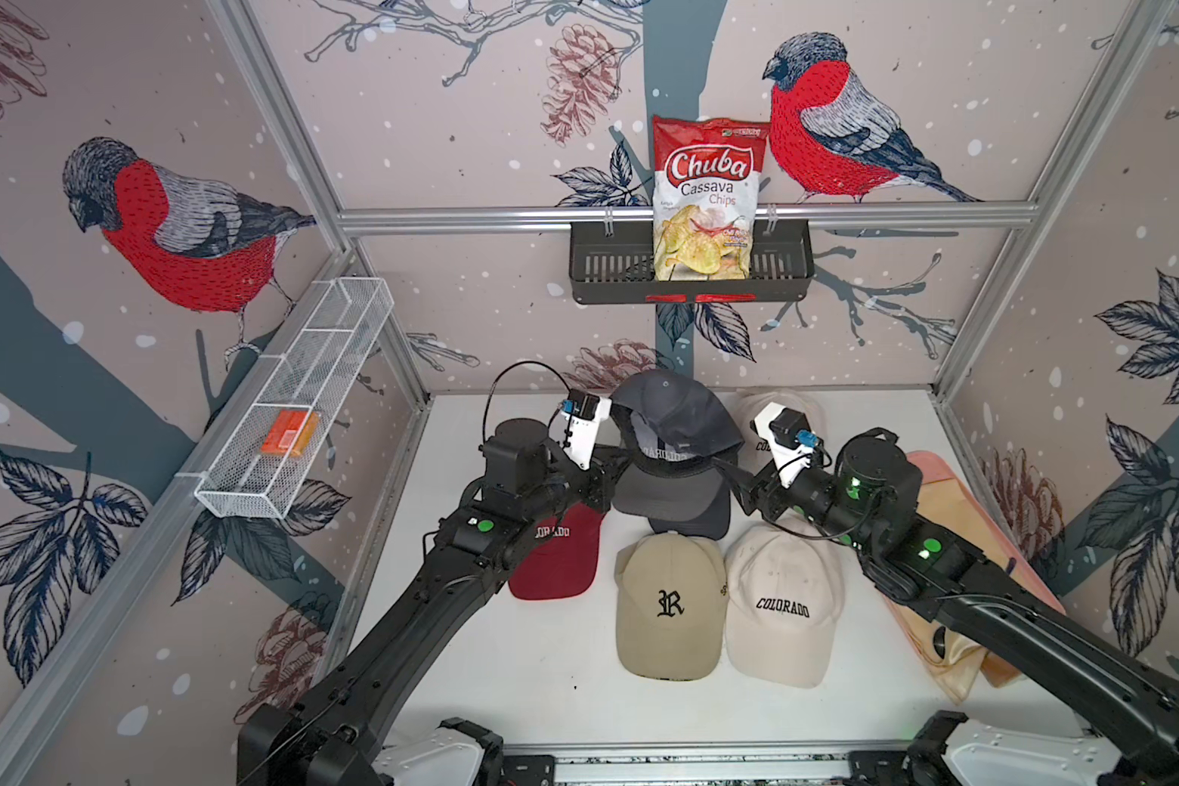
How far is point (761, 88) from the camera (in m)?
0.835
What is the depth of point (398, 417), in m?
1.233
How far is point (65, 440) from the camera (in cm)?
53.8
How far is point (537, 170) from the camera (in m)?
0.916
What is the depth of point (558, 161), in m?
0.913
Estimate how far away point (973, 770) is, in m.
0.615
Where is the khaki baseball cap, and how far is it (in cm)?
(671, 586), 86.5 cm
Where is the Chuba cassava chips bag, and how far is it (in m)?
(706, 171), 0.866 m
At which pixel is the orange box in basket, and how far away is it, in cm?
(289, 433), 72.8 cm
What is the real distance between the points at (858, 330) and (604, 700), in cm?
89.5
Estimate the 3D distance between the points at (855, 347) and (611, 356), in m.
0.543
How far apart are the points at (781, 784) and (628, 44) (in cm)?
106.4
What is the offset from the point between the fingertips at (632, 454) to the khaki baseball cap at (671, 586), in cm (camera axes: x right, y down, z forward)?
5.7, 21.2, 10.7
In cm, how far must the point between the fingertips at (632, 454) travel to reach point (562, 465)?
12.2
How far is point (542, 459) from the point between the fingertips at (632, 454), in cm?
18.9
